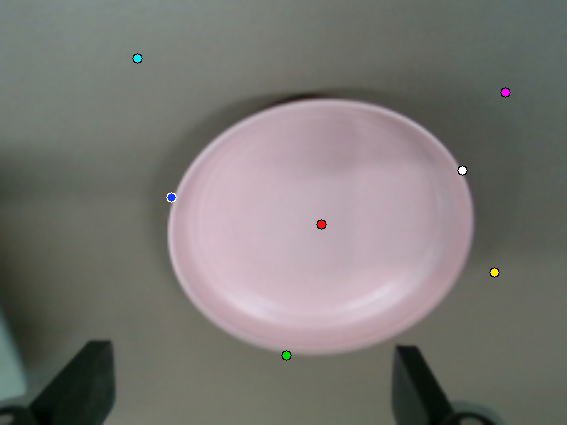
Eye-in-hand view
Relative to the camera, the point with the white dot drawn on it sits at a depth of 12.3 inches.
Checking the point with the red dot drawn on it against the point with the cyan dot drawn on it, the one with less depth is the point with the cyan dot drawn on it.
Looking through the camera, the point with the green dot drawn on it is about 15.7 inches away.
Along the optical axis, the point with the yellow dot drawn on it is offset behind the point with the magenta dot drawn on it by 2.9 inches.
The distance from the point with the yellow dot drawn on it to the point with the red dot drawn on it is 5.6 inches.
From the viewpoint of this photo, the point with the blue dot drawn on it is 12.4 inches away.
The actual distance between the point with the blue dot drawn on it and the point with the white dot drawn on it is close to 7.6 inches.
